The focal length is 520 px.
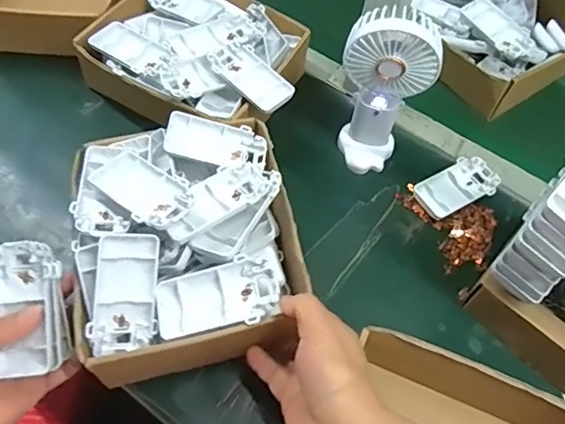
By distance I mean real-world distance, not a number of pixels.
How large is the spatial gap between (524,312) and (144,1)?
1.743 feet

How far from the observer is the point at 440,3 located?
2.211ft

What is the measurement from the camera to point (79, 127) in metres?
0.581

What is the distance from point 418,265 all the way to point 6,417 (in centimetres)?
37.7

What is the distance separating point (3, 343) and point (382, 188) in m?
0.383

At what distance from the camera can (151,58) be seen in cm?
55.3

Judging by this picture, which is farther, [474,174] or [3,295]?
[474,174]

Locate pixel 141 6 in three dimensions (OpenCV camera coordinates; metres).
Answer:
(-0.170, -0.247, 0.609)

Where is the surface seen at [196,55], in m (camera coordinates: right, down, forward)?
(-0.092, -0.168, 0.545)

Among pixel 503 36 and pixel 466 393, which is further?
pixel 503 36

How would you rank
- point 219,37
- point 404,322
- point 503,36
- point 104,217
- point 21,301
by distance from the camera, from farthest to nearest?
point 503,36 > point 219,37 > point 404,322 > point 104,217 > point 21,301

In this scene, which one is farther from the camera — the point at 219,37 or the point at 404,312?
the point at 219,37

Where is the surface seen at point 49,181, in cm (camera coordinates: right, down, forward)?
(-24.4, -3.3, 54.9)

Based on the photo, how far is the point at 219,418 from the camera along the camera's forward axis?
44.8cm

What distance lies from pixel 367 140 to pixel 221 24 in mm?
213

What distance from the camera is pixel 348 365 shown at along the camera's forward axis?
0.333 meters

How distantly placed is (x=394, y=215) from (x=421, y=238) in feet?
0.123

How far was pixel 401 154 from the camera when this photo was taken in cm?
59.8

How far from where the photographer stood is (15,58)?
0.628 metres

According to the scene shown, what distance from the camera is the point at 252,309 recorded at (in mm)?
407

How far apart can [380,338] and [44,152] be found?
401 millimetres

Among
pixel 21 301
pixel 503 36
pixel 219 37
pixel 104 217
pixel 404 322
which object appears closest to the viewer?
pixel 21 301

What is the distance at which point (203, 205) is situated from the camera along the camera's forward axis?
446 millimetres
